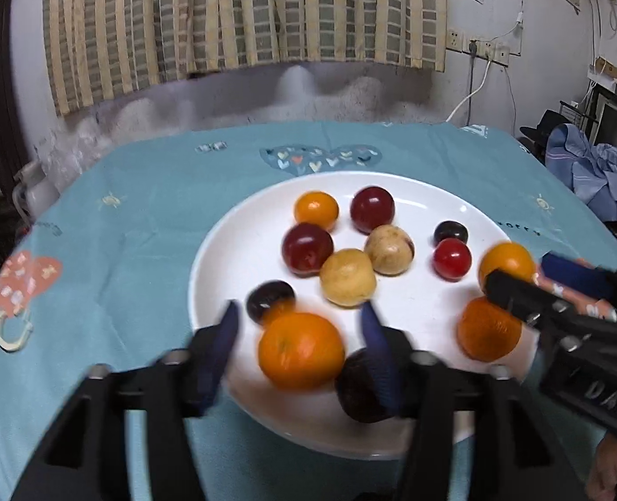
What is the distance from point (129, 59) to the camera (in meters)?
0.612

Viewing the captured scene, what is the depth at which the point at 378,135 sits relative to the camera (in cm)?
41.6

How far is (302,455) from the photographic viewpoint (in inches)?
4.70

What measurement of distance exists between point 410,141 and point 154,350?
1.452ft

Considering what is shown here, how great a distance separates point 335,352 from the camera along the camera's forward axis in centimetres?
12.6

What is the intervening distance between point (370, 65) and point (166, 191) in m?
0.818

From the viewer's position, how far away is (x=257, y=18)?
547mm

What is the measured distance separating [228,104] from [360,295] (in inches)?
35.36

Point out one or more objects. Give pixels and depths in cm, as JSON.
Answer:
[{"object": "small orange tomato", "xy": [315, 209], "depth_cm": 22.5}, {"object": "dark plum", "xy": [359, 393], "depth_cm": 12.0}, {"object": "white plate", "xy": [219, 264], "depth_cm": 19.4}, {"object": "red cherry tomato", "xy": [451, 258], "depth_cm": 18.9}, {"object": "teal tablecloth", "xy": [121, 219], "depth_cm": 26.6}, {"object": "orange-yellow tomato", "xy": [506, 262], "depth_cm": 12.9}]

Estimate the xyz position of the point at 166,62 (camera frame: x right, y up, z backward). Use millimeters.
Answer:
(-414, 548, -584)

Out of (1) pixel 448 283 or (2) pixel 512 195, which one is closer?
(1) pixel 448 283

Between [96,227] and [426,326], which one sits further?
[96,227]

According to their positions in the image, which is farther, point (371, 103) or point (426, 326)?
point (371, 103)

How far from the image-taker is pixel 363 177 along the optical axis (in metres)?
0.271

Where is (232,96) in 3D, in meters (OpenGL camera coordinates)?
(-0.257, 0.527, -0.809)

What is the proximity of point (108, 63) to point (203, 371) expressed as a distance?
108.8cm

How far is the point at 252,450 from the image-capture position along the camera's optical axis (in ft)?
0.395

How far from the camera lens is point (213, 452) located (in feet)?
0.383
